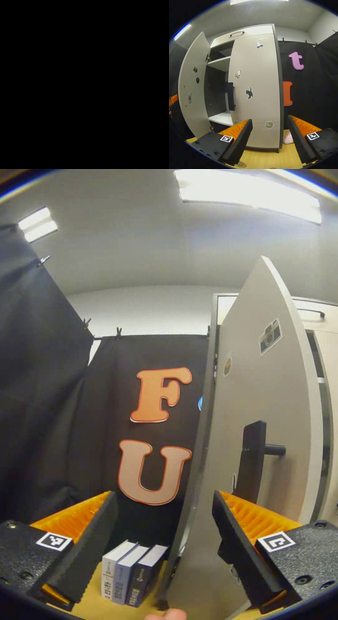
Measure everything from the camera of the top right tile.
How far does the point at x=289, y=93 lie from the point of view of this shot?
a. 694 mm
b. 317 mm
Answer: a. 694 mm
how far between the point at x=261, y=140 and the point at x=289, y=93
a. 573 mm
b. 120 mm
c. 1256 mm
d. 262 mm
Answer: a. 573 mm
Tell me how far it is between the point at x=216, y=41 and the point at x=216, y=66.
a. 111 mm
b. 244 mm
c. 535 mm
Answer: b. 244 mm
Please tell me whether the point at x=236, y=112 or the point at x=228, y=36 is farther from the camera.
a. the point at x=228, y=36
b. the point at x=236, y=112
Answer: a. the point at x=228, y=36
